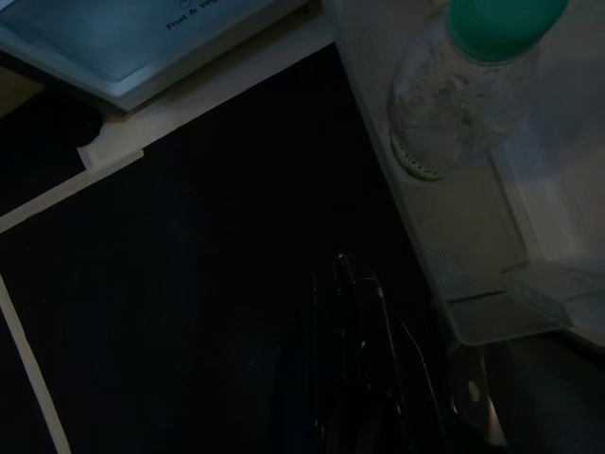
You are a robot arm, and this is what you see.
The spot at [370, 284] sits 3 in from the camera.
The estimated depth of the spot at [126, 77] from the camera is 24 in.
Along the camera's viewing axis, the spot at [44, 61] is 20 in out.
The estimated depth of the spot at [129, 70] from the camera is 24 in.
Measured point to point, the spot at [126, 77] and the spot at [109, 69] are 1 in apart.
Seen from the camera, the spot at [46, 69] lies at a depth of 20 in.
